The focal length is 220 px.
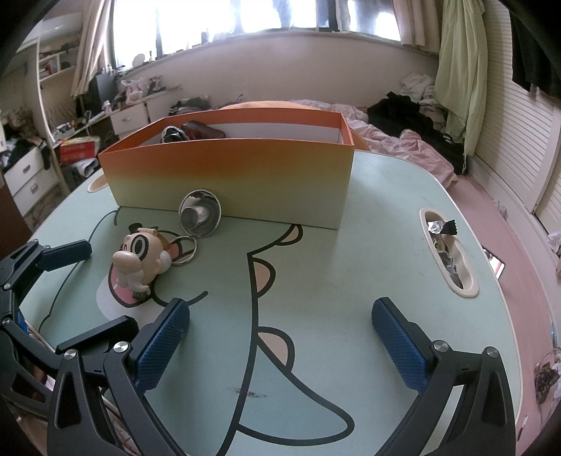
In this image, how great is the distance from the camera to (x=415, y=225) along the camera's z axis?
0.17 meters

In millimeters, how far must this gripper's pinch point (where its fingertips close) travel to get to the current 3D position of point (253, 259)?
34

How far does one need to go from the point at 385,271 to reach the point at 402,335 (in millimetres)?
68

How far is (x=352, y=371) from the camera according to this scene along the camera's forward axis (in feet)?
0.29

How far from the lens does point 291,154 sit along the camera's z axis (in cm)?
12.8

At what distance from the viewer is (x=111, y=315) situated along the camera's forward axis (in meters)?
0.11

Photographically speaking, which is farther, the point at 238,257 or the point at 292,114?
the point at 292,114

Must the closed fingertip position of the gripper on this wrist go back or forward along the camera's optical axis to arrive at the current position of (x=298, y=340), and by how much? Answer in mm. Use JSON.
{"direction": "back", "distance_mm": 26}

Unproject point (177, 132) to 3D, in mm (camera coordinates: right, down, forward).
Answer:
(-117, -121, 204)

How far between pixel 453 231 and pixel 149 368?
237 millimetres

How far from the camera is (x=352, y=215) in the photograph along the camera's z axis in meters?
0.18

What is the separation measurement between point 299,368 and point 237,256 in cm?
8.5

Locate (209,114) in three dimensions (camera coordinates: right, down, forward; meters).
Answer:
(-0.090, -0.158, 0.232)

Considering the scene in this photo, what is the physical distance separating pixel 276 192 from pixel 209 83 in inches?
62.42

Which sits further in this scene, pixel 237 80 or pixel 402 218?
pixel 237 80

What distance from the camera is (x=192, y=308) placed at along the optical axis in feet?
0.38

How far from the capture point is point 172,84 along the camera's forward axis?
119.4cm

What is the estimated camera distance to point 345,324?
109 mm

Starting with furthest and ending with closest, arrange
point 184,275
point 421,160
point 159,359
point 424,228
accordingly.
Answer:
point 421,160, point 424,228, point 184,275, point 159,359

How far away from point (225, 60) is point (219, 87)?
21.8cm

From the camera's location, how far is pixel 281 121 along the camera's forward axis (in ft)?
0.74

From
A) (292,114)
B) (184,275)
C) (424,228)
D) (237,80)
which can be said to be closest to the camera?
(184,275)

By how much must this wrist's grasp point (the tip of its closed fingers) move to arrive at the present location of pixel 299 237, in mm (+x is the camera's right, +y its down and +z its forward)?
(13, -37, 31)

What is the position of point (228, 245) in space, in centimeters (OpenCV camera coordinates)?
(-3.8, 0.5, 15.5)

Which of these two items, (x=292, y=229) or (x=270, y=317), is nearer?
(x=270, y=317)

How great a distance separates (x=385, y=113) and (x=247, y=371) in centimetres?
127.5

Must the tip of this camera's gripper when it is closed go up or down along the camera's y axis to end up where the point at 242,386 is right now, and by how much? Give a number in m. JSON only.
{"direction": "down", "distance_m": 0.034}
